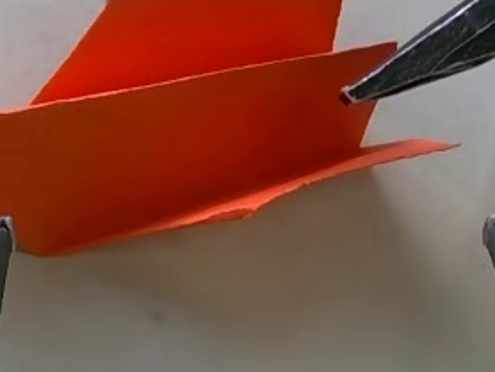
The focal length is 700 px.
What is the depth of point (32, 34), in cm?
20.2
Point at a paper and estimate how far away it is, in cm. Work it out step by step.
Location: (194, 109)
Edges: (115, 0), (162, 230)
Apparent size = √((162 - 115)² + (230 - 0)²) = 235 px
True size ≈ 5.8 cm
Depth = focal length · true size / apparent size = 700 · 5.8 / 235 = 17.3 cm
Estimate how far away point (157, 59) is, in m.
0.18
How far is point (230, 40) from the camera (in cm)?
18.7
